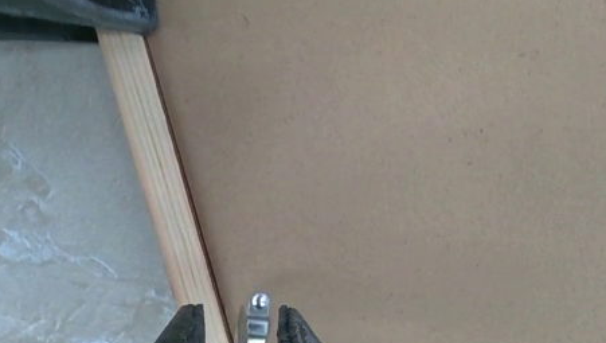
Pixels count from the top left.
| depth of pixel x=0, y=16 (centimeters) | 15.9 |
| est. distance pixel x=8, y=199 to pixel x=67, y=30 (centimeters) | 6.7 |
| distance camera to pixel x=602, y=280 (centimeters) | 22.7 |
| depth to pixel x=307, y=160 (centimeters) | 20.9 |
